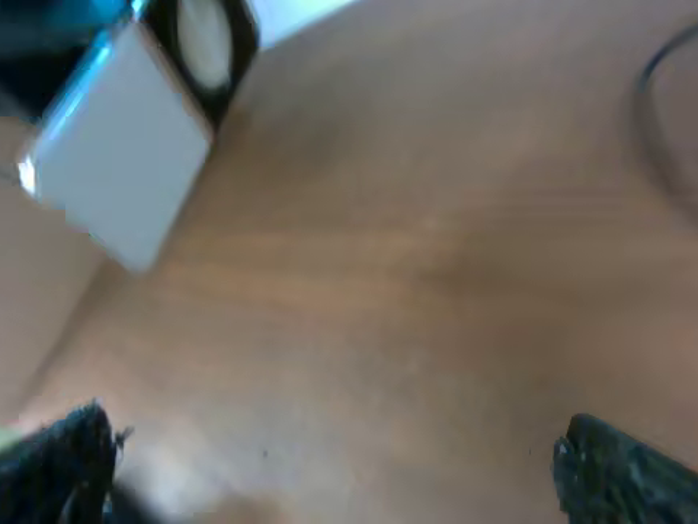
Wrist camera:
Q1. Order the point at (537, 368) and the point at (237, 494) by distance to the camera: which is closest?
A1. The point at (537, 368).

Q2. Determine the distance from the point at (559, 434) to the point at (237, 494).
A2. 25.7 centimeters.

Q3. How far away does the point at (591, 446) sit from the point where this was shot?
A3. 8.5 centimeters.

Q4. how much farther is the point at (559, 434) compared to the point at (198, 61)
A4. 3.4 centimeters.

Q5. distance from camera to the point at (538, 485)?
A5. 24.4 centimeters.

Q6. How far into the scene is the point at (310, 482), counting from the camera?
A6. 33.8 centimeters.

